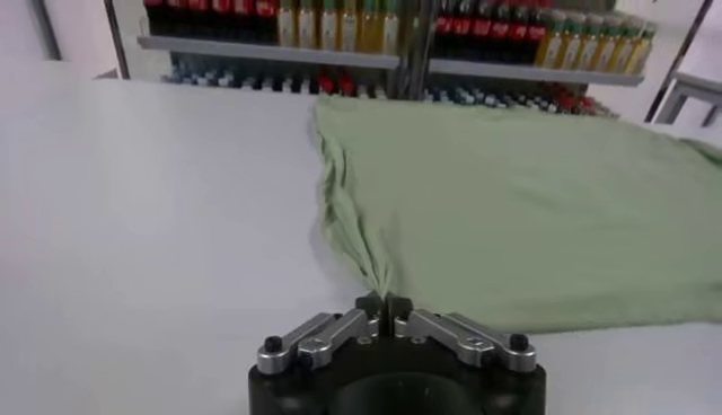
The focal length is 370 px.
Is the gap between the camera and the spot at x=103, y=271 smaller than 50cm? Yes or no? Yes.
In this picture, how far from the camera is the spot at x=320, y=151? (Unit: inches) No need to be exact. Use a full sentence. The camera is separated from the spot at x=320, y=151 by 17in.
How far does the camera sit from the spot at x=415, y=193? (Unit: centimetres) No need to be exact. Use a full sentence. Seen from the camera, the spot at x=415, y=193 lies at a depth of 38cm.
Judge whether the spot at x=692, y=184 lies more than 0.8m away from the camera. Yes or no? No.
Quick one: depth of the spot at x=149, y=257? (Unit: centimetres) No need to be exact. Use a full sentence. The range from the camera to the spot at x=149, y=257 is 26cm.
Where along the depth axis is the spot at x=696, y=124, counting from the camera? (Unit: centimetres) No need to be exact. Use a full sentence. Seen from the camera, the spot at x=696, y=124 lies at a depth of 224cm.
